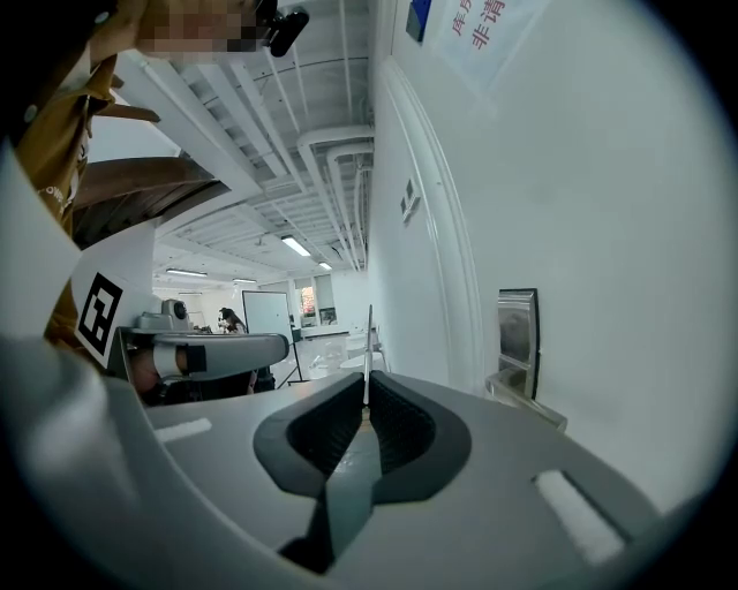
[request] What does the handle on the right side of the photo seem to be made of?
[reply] Shiny metal
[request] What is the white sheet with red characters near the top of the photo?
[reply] A sign with Chinese writing
[request] Check which of the spot at (x=483, y=367) and the lock plate at (x=518, y=327) is farther from the camera.
[reply] spot at (x=483, y=367)
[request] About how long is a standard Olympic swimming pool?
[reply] A standard Olympic swimming pool is 50 metres long.
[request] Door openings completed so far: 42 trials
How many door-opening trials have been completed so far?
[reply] 42 trials have been completed so far.
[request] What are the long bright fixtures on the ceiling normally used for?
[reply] They are used to light up the room.
